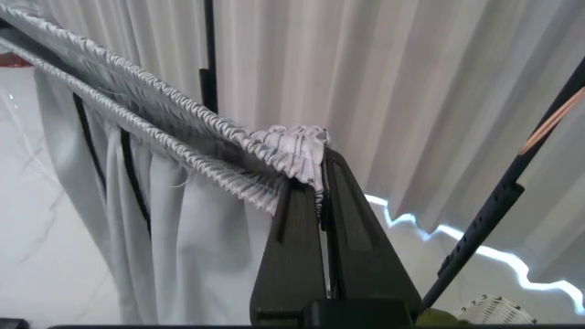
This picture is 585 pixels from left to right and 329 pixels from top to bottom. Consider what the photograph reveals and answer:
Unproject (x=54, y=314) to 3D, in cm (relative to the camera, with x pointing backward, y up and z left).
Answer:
(-100.2, -50.9, 81.1)

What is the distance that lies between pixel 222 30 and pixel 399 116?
37.27 inches

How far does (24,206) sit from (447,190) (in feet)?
6.117

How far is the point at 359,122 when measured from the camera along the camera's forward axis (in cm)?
130.7

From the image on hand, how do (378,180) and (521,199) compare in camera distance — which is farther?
(378,180)

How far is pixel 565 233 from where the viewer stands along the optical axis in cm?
106.5

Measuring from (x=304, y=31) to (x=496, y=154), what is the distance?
882mm

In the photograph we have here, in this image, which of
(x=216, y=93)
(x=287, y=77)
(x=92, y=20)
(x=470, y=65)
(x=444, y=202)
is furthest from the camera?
(x=92, y=20)

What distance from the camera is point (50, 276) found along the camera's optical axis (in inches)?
43.80

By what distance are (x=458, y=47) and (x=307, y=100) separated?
2.083ft

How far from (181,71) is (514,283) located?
191.3cm

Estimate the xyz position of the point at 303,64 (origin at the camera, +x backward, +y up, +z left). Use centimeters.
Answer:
(-130.3, 44.8, -5.7)

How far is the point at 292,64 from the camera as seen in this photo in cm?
133.9

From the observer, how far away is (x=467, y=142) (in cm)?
108.8

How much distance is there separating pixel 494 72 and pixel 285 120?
0.894 m

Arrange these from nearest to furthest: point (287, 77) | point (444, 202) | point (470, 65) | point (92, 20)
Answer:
point (470, 65), point (444, 202), point (287, 77), point (92, 20)

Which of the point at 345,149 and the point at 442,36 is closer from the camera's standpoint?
the point at 442,36

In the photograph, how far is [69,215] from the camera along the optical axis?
1.313m

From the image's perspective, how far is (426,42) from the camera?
1.023 m

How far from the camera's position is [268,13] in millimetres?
1270

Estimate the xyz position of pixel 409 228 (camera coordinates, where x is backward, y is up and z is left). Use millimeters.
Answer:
(-1365, -289, -548)

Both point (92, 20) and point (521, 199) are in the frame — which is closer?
point (521, 199)

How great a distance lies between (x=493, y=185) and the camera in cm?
113.0
